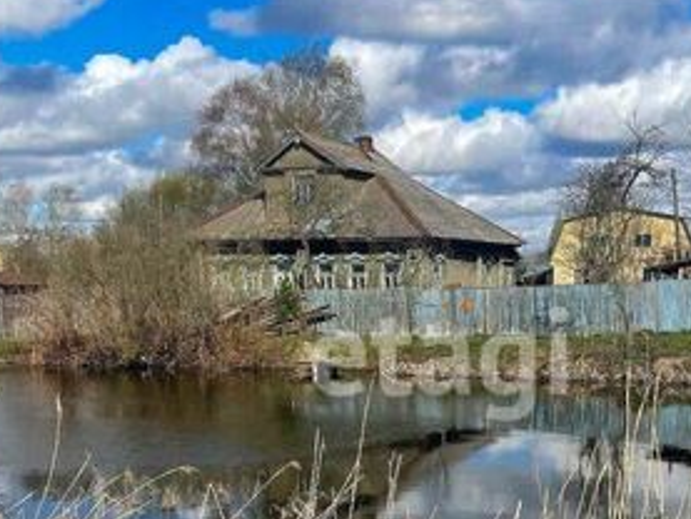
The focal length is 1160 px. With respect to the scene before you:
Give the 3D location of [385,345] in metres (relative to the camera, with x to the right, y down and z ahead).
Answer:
(1.06, 2.23, 30.39)

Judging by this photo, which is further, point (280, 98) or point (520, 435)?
point (280, 98)

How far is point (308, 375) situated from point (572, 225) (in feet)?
53.4

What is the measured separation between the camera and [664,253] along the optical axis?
2062 inches

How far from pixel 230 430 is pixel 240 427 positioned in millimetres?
319

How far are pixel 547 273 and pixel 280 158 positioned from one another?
17.1 meters

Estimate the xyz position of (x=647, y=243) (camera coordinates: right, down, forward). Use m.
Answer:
(13.11, -0.69, 49.63)

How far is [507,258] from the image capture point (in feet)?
163

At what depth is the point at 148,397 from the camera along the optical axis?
24920 millimetres

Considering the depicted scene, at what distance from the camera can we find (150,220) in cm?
3189

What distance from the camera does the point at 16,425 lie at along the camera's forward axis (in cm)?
2059

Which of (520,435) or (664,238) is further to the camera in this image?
(664,238)

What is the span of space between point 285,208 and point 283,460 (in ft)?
76.9

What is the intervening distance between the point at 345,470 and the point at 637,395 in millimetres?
8284

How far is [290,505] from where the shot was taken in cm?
1333

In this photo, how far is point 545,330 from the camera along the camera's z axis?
102 feet

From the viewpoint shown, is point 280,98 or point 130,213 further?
point 280,98

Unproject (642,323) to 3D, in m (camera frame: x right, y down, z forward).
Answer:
(7.85, 1.69, 30.29)

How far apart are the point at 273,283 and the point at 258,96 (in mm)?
26613

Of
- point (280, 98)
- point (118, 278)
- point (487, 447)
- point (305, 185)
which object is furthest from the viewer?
point (280, 98)

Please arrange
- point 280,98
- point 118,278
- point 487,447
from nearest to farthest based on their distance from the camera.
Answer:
point 487,447 < point 118,278 < point 280,98

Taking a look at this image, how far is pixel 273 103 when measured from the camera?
2371 inches

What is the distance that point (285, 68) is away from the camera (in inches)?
2385
